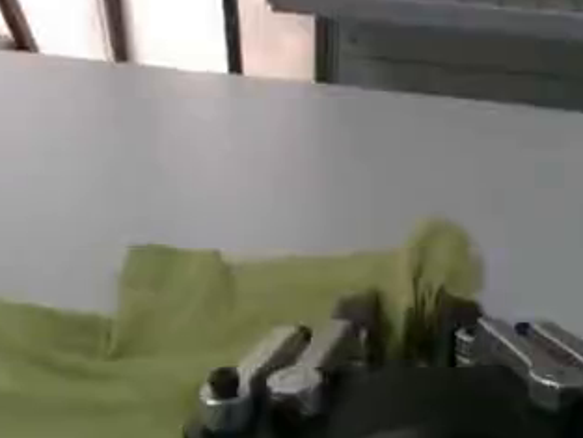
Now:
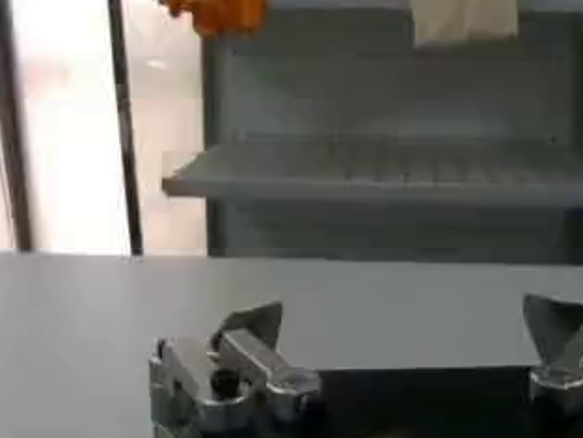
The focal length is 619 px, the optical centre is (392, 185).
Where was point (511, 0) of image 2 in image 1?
out of view
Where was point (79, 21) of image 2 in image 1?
out of view
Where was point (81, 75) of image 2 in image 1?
out of view
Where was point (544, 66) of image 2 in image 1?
out of view
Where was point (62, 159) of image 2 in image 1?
out of view
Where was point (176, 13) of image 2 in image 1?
out of view
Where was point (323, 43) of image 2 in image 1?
out of view
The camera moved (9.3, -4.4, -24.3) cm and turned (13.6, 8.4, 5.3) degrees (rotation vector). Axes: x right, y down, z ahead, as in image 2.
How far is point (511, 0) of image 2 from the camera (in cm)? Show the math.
In image 1: out of view, so can't triangulate
Depth ~ 110.2 cm
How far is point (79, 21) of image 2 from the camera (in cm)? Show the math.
In image 1: out of view, so can't triangulate
Depth ~ 173.9 cm
